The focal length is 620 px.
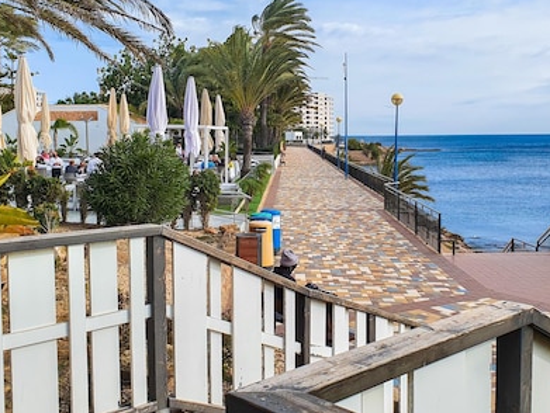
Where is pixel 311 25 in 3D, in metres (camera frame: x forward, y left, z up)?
(35.18, -2.11, 10.42)

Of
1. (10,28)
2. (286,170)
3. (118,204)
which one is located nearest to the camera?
(118,204)

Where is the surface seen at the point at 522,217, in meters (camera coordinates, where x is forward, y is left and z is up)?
(45.78, -18.87, -0.81)

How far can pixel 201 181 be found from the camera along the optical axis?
41.1 feet

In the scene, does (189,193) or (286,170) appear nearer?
(189,193)

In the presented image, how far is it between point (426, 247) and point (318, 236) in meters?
2.68

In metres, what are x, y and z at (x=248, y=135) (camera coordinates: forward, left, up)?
(30.83, 1.30, 3.55)

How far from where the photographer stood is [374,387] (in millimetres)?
1454

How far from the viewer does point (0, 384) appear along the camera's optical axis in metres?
2.84

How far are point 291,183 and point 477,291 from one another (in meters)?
21.0

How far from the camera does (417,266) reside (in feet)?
38.9

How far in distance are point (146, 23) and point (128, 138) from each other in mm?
2803

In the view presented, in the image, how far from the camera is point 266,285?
12.1ft

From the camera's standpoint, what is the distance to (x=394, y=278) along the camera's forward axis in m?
10.8

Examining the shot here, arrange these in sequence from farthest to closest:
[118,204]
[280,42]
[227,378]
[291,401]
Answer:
[280,42] > [118,204] > [227,378] > [291,401]

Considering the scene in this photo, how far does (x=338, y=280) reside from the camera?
34.9 feet

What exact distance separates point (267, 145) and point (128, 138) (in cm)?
3346

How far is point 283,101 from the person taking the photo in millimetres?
45619

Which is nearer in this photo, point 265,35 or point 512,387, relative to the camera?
point 512,387

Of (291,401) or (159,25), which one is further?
(159,25)

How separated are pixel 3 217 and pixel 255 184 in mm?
16046

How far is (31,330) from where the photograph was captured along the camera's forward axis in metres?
2.89

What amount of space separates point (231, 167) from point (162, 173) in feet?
50.9
